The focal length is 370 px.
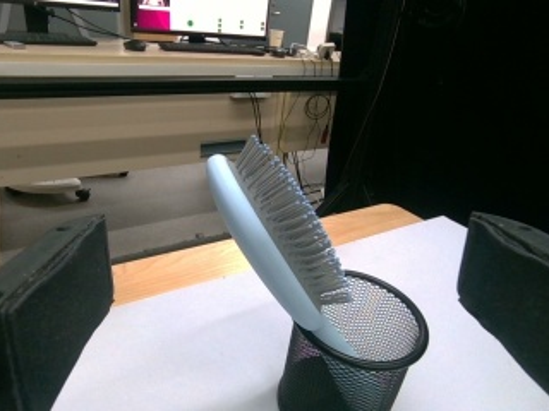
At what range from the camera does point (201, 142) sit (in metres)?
1.50

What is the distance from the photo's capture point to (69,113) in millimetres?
1176

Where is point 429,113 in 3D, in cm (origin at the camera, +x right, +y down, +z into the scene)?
(59.7, -35.5, 148.8)

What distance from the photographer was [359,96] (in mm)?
1411

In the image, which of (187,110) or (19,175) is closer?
(19,175)

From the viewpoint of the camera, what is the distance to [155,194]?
1.92m

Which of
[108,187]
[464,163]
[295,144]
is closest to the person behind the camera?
[464,163]

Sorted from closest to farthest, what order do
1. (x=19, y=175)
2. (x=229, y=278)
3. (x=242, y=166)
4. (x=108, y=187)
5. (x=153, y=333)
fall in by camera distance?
(x=242, y=166) → (x=153, y=333) → (x=229, y=278) → (x=19, y=175) → (x=108, y=187)

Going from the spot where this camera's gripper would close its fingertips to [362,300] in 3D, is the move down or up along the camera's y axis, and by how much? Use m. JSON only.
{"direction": "down", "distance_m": 0.063}

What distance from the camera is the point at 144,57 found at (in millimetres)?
1211

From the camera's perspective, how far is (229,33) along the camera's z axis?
5.440ft

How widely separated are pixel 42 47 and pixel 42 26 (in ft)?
1.12

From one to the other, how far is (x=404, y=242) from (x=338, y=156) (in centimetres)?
102.8

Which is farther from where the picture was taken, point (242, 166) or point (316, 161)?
point (316, 161)

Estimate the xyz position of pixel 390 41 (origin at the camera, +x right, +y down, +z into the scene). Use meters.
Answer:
(0.398, -0.568, 1.321)

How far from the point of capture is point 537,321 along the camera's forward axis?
0.08 meters

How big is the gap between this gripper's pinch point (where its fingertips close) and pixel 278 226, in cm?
6.6

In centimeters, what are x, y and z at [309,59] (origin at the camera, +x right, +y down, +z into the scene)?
(14.9, -63.6, 163.0)

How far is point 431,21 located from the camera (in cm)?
135.8

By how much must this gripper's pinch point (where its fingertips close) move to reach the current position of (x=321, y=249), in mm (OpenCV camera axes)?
(23, 15, 78)

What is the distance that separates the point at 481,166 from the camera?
4.360 feet

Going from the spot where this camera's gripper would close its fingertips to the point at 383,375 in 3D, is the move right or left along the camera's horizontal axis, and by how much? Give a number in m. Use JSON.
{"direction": "right", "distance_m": 0.063}

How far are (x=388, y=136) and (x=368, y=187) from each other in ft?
0.74

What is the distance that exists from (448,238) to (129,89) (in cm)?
82.1

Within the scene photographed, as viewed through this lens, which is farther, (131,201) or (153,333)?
(131,201)

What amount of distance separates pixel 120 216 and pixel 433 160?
4.455 ft

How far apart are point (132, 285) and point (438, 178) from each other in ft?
4.41
